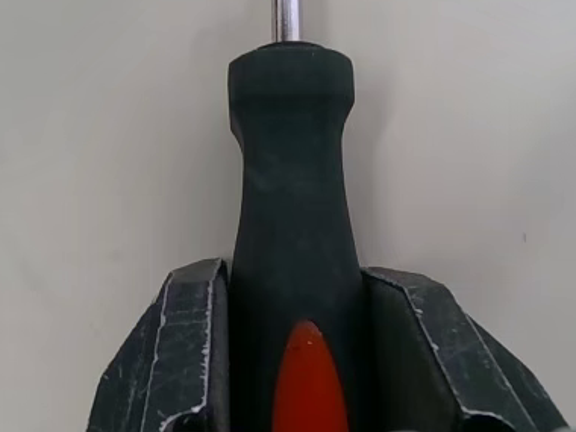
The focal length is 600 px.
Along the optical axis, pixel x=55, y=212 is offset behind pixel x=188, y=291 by 2 cm.
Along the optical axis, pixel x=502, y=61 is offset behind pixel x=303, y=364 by 3 cm.
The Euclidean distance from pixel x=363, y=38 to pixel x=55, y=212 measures 6 cm.
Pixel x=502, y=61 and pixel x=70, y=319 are 9 cm apart.
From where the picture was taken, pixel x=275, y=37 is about 11 cm away.
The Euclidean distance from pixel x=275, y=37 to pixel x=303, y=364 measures 6 cm.
